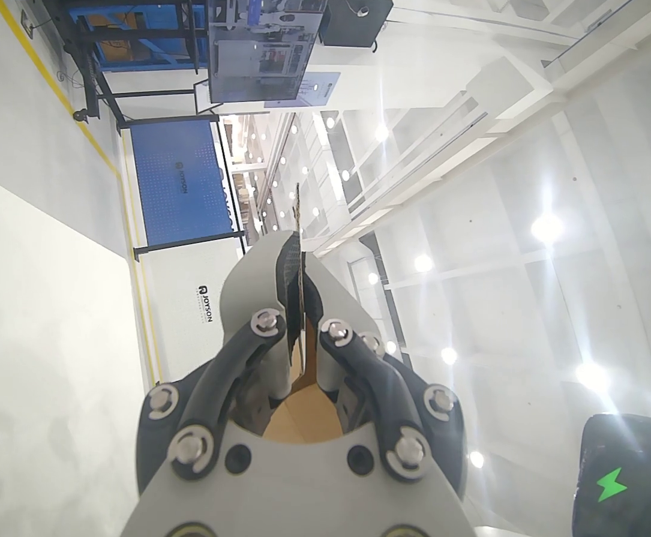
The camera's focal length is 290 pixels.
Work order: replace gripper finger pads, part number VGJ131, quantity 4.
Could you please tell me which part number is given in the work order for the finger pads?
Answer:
The part number given is VGJ131.
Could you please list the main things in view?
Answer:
Gripper, blue panel, ceiling lights, white walls, yellow floor line, dark object
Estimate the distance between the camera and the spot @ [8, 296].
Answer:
26 cm
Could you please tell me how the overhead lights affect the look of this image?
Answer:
Bright, with some glare
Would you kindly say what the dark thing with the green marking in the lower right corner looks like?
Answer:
It is a dark, rounded object bearing a green lightning bolt symbol, though its exact purpose isn't clear.
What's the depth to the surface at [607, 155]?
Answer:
365 cm
